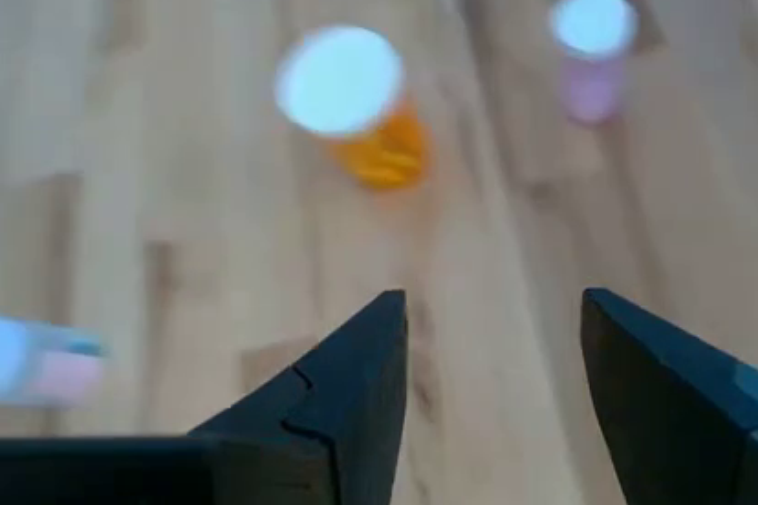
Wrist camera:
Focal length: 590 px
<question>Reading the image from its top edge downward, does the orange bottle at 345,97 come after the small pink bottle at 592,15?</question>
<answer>yes</answer>
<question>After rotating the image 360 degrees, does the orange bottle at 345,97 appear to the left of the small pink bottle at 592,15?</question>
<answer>yes</answer>
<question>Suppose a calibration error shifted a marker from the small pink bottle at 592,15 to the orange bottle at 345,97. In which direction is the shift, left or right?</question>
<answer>left</answer>
